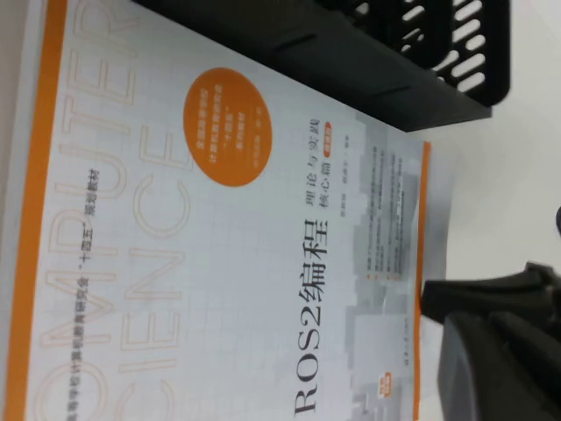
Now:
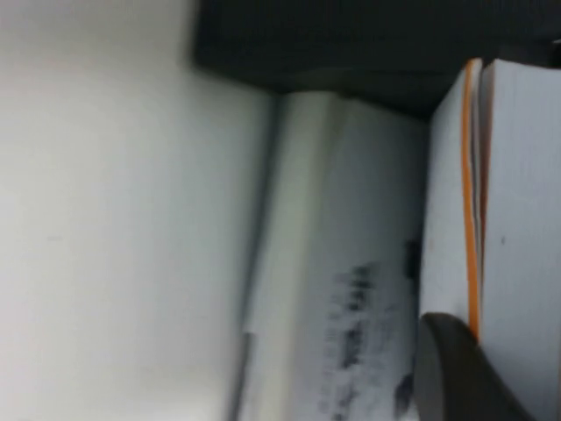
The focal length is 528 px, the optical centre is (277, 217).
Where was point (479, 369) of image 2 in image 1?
on the gripper
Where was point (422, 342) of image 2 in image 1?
on the gripper
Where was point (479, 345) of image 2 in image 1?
on the gripper
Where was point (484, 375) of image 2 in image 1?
on the gripper
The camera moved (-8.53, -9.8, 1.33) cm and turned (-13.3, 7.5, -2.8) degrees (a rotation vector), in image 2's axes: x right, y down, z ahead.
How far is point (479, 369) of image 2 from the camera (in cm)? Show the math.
Match in image 1: it moves with the camera, so can't triangulate
Depth by eye ≈ 8.5 cm
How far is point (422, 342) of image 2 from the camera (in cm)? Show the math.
Match in image 1: it moves with the camera, so can't triangulate
Depth by eye ≈ 10.5 cm
